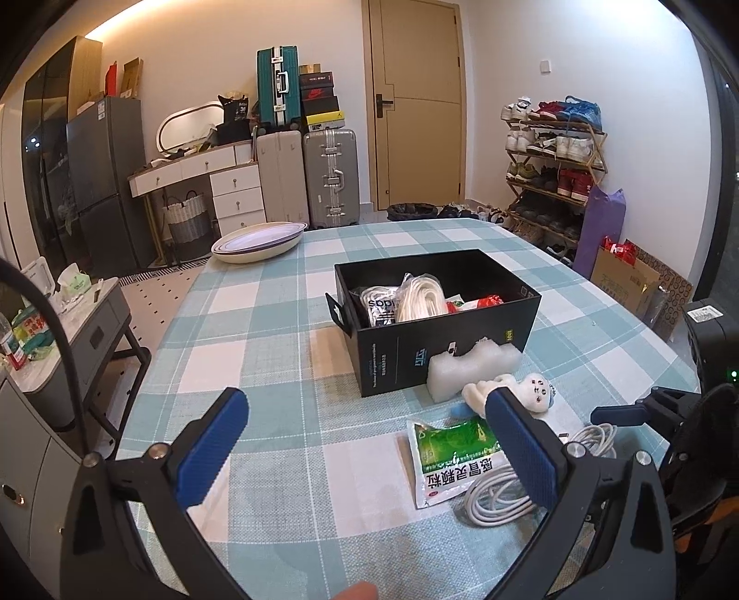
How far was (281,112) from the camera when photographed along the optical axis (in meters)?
1.472

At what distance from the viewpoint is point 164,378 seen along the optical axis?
0.252 metres

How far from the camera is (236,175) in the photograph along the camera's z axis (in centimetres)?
159.9

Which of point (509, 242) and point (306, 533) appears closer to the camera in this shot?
point (306, 533)

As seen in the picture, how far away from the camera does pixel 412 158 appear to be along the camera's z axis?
2.231m

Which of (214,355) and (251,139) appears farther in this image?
(251,139)

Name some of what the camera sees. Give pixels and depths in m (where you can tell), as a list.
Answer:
- bagged white rope coil (422,295)
- printed white pouch (380,306): 0.291 m
- black box (439,323): 0.215 m

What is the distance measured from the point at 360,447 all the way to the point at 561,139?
1668 mm

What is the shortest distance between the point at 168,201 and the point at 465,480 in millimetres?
2710

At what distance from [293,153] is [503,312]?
1810 millimetres

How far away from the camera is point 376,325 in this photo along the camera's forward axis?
0.275 meters

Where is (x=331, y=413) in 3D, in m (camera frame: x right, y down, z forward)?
(-0.030, 0.090, 0.226)

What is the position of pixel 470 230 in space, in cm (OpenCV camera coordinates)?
(24.7, -18.3, 62.7)

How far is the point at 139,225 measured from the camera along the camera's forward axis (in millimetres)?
1607

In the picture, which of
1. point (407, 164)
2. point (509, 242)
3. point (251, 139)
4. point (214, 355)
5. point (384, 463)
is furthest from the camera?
point (407, 164)

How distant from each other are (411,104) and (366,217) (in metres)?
1.112

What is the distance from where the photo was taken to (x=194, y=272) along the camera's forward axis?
161.6cm

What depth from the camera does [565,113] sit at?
0.933 metres
